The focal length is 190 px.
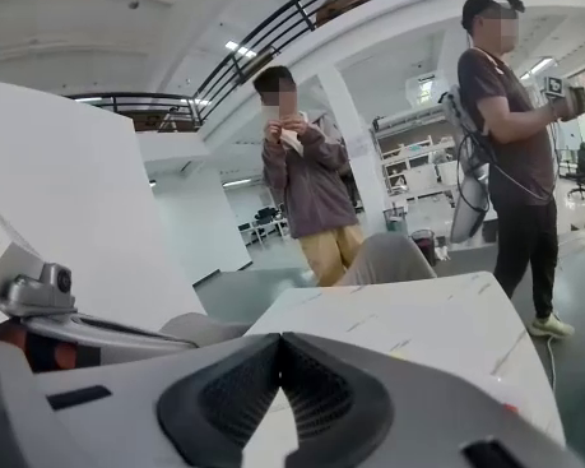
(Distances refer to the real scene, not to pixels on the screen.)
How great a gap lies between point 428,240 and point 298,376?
2063 mm

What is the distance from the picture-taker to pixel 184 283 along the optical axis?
1144mm

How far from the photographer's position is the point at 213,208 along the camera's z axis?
4461 millimetres

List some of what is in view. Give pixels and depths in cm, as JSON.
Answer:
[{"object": "table", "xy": [414, 302], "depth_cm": 44.1}]

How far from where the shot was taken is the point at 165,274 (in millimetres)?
1038

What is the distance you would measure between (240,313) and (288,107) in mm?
2260

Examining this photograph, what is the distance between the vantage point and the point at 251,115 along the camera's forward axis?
243.6 centimetres

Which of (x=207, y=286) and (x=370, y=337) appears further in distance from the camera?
(x=207, y=286)

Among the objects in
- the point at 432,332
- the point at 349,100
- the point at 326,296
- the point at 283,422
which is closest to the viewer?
the point at 283,422

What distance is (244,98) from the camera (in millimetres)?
2319

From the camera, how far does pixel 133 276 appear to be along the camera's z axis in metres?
0.860

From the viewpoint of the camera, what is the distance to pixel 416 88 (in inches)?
60.86

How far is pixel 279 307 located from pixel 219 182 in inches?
185.50

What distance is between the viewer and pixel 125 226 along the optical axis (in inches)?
34.84

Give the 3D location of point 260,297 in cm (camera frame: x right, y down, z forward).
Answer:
(-43.5, 88.1, 255.4)

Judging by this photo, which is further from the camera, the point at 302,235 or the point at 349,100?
the point at 349,100

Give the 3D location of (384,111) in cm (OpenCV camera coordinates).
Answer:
(201.7, -266.4, 366.2)

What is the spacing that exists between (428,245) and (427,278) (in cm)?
123.4
